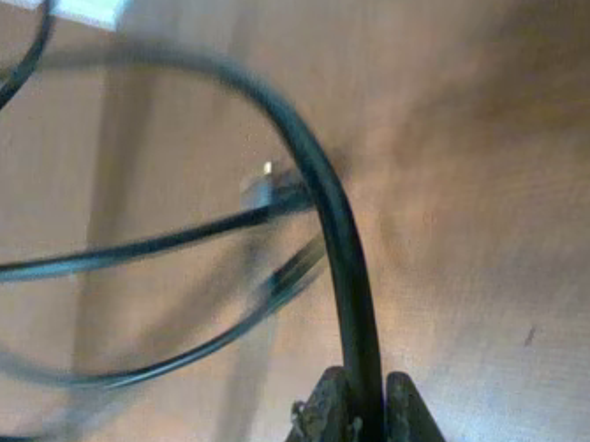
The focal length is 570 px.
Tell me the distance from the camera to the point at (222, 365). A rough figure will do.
~0.41 m.
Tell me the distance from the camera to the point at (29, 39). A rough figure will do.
~0.96 m.
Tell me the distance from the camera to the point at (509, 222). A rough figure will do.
~0.20 m.
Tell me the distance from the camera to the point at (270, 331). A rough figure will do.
~0.35 m.
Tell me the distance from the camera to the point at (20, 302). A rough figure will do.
~0.91 m.
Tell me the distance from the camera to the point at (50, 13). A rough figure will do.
~0.97 m.
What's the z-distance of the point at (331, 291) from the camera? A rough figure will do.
~0.30 m.
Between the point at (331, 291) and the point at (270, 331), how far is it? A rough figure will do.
~0.07 m.
